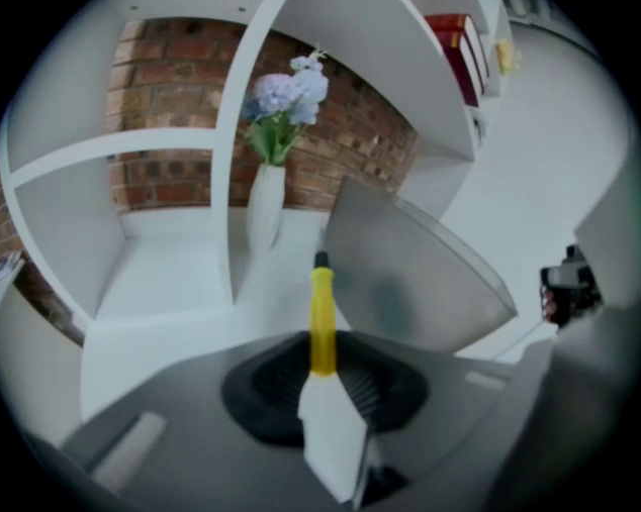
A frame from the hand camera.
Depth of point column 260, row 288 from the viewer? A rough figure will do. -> It's 29 cm away.
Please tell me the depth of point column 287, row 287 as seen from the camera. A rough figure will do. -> I'd say 32 cm.
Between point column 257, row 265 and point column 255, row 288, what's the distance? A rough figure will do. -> My estimate is 7 cm.
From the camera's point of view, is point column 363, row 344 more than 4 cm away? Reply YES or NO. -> YES
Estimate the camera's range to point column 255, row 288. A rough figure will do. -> Somewhere near 29 cm.
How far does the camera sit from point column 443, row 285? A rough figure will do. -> 14 cm or so.
